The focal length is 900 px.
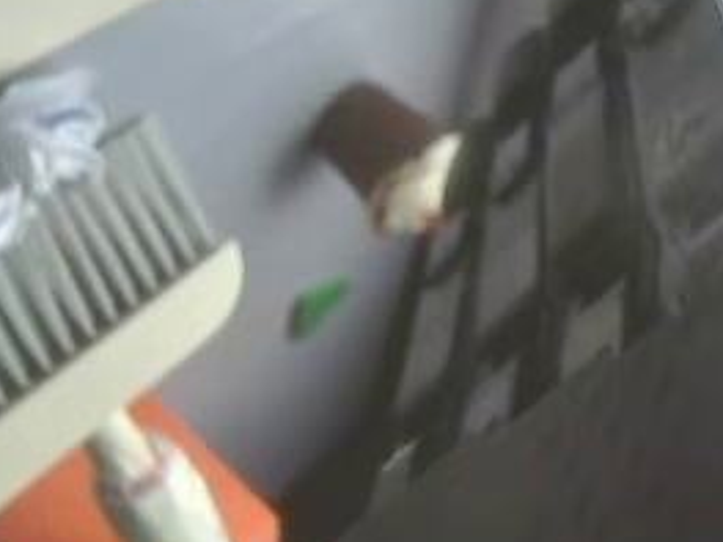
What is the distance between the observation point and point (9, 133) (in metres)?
0.270

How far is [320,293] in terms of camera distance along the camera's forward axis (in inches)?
23.37

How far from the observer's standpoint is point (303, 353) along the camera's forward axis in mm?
648

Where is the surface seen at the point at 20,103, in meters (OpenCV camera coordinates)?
(-0.095, -0.048, 0.272)

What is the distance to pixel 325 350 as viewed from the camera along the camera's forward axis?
0.678 metres

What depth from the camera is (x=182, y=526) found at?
15.29 inches

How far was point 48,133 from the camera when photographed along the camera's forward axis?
273 mm

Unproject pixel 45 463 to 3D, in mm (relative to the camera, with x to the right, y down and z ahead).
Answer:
(-113, 70, 347)

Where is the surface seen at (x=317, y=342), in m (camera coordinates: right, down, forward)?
(-0.030, 0.051, 0.650)

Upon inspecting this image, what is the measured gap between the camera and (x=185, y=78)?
1.120 feet

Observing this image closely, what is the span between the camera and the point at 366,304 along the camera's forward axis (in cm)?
67.6

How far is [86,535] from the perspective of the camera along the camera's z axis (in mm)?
403
